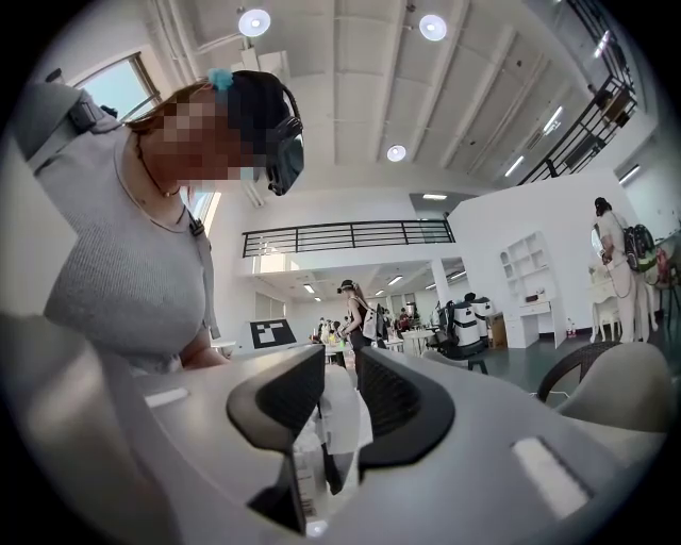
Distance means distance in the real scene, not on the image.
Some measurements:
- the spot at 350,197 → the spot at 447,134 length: 410 centimeters.
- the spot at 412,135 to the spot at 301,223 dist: 463 centimeters.
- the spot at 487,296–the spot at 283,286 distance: 629 centimeters.
